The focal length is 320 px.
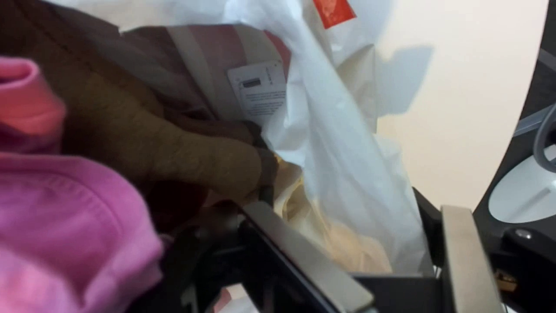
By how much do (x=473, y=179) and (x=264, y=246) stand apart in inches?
9.91

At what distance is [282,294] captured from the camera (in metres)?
0.099

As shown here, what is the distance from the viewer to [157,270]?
8.7 centimetres

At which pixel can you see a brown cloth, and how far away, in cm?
(186,152), 13.3 cm

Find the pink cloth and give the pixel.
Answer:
(65, 225)

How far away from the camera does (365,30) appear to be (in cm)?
18.5

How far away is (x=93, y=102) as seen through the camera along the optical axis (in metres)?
0.114

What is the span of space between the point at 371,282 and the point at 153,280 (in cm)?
5.8

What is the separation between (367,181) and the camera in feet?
0.429

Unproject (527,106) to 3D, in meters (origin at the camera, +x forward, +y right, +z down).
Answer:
(1.173, 0.914, -0.192)

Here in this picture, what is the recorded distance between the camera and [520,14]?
0.613ft

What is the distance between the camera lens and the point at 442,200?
0.977 feet

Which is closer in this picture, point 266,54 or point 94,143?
point 94,143

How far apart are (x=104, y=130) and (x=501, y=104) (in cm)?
25.2

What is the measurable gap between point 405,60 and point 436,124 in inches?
2.55

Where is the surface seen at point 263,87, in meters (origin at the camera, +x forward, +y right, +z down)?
(0.179, -0.009, -0.040)

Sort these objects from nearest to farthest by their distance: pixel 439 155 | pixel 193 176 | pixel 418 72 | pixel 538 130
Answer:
pixel 193 176
pixel 418 72
pixel 439 155
pixel 538 130

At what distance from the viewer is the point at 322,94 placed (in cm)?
12.2
